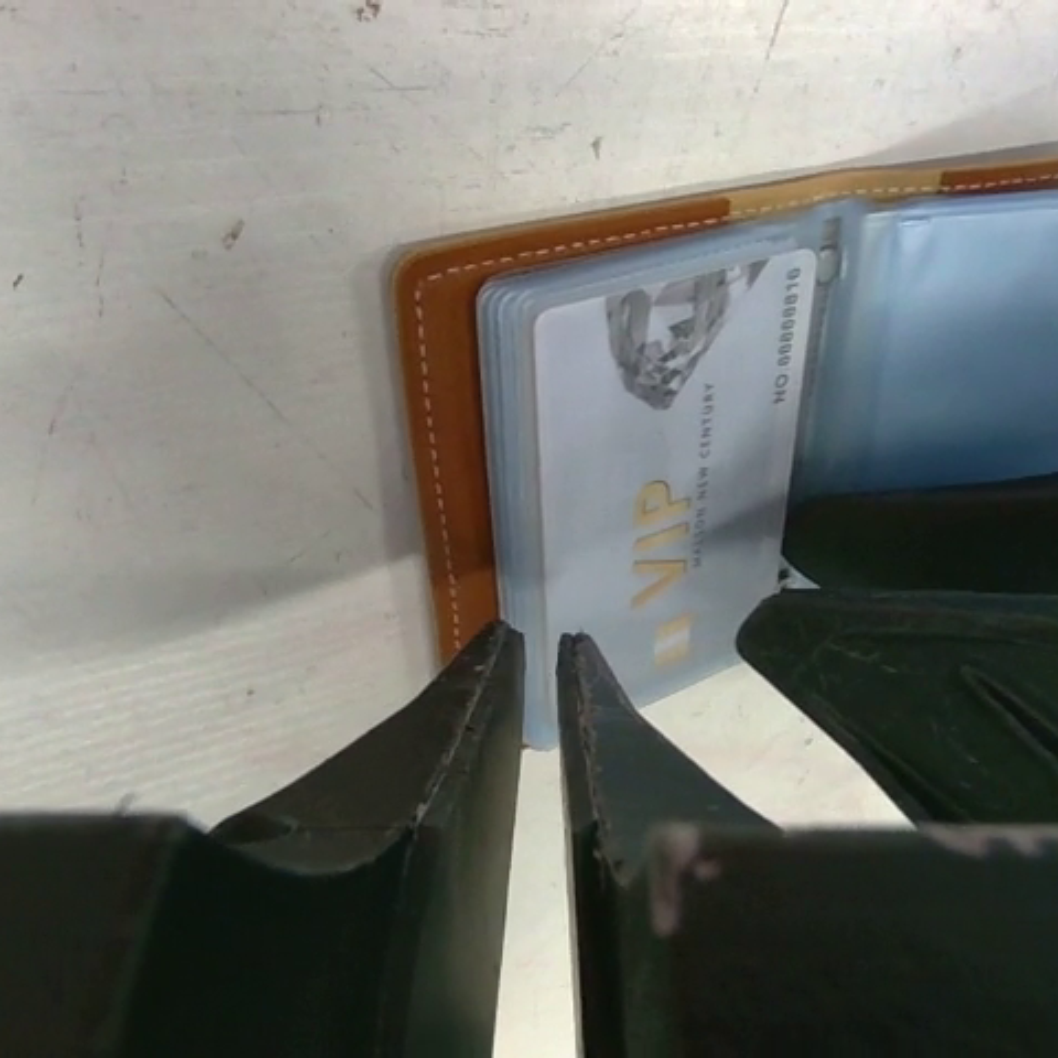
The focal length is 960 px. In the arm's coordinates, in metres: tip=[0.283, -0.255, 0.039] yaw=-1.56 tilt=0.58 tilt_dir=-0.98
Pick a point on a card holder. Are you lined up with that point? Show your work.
Card holder: at (441, 270)
Where the gripper would land: (472, 567)
Gap right in the image ≈ -0.002 m
Gap up in the image ≈ 0.053 m
Image right, in the arm's axes = (cos(yaw), sin(yaw)) = (cos(-1.56), sin(-1.56)) = (0.011, -1.000)
Image up, in the arm's axes = (-sin(yaw), cos(yaw)) = (1.000, 0.011)
Move = gap right × image right + gap up × image up = -0.002 × (0.011, -1.000) + 0.053 × (1.000, 0.011) = (0.053, 0.003) m
New position = tip + move = (0.283, -0.255) + (0.053, 0.003) = (0.336, -0.252) m
Distance to move = √(0.053² + 0.003²) = 0.053 m
Lined up (within 0.02 m)? 0.053 ≥ 0.02, so no
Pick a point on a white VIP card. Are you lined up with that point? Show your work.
White VIP card: at (668, 358)
Where the gripper would land: (472, 567)
Gap right in the image ≈ 0.031 m
Gap up in the image ≈ 0.037 m
Image right, in the arm's axes = (cos(yaw), sin(yaw)) = (cos(-1.56), sin(-1.56)) = (0.011, -1.000)
Image up, in the arm's axes = (-sin(yaw), cos(yaw)) = (1.000, 0.011)
Move = gap right × image right + gap up × image up = 0.031 × (0.011, -1.000) + 0.037 × (1.000, 0.011) = (0.037, -0.031) m
New position = tip + move = (0.283, -0.255) + (0.037, -0.031) = (0.320, -0.286) m
Distance to move = √(0.037² + (-0.031)²) = 0.048 m
Lined up (within 0.02 m)? 0.048 ≥ 0.02, so no
